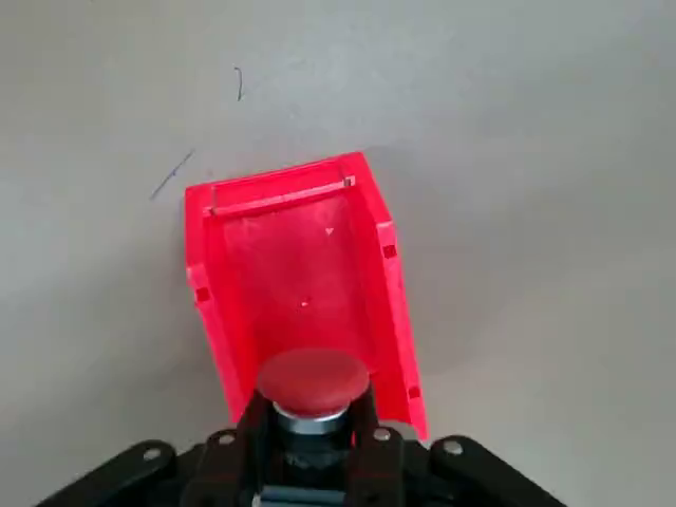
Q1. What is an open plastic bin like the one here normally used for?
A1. Storing or sorting small items

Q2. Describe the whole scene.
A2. The view looks down on a smooth, pale grey surface with a couple of thin dark pen-like marks on it. An open red plastic bin sits near the middle, and it looks empty apart from a few tiny light specks. At the bottom, a black gripper with visible screws holds something with a round red top and a silvery band beneath it.

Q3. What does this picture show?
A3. A black gripper holds an object with a rounded red top over a bright red plastic bin on a plain grey surface.

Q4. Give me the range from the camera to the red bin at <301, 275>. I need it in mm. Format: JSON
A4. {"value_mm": 274}

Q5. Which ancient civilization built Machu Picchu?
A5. The Inca

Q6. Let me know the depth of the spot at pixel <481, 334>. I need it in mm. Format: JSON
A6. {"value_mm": 312}

